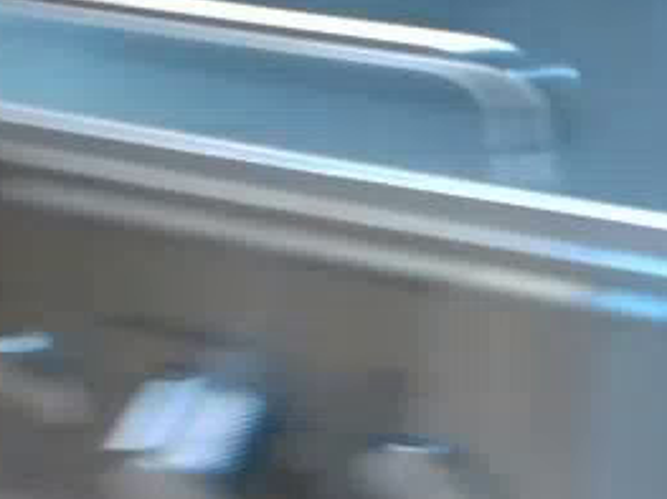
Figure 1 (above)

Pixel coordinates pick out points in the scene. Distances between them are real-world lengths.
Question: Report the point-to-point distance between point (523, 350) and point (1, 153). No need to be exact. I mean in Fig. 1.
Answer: 67 mm

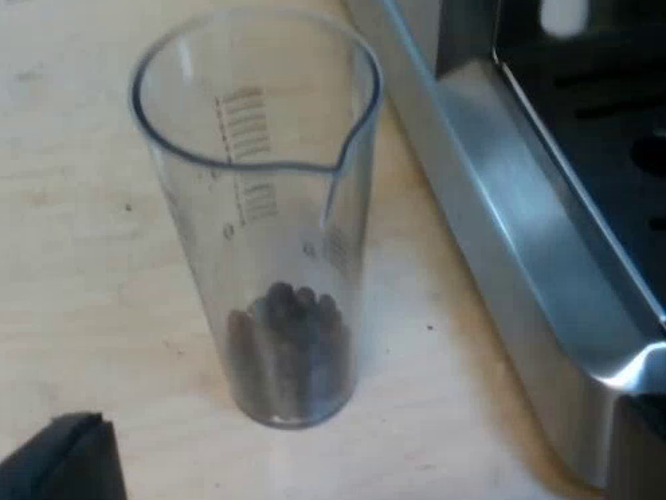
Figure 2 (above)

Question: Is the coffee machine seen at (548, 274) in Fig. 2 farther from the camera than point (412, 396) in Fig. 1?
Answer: yes

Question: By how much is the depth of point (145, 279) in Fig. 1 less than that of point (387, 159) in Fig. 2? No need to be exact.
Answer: 132 mm

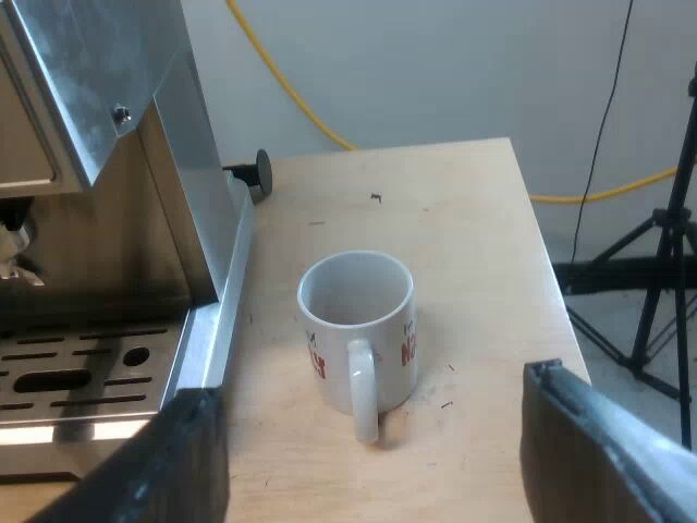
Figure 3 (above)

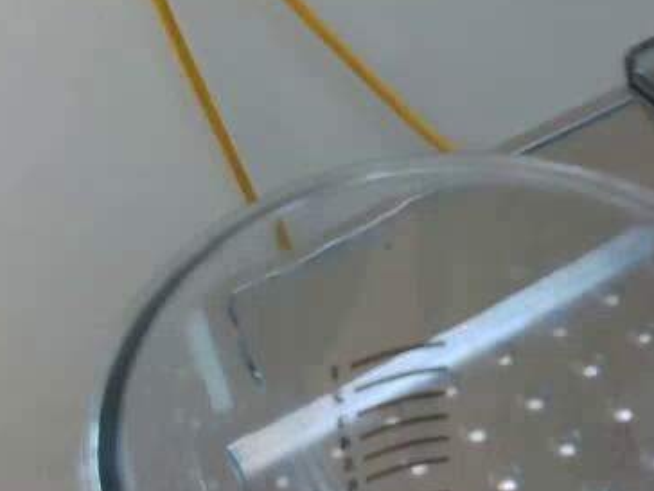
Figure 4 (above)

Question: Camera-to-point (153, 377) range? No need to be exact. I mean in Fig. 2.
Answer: 259 mm

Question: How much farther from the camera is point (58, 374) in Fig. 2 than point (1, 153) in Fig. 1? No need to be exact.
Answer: 72 mm

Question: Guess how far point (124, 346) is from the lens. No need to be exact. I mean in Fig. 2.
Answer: 267 mm

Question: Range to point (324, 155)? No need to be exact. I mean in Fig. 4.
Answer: 1038 mm

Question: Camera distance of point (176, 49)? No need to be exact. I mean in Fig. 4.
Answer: 947 mm

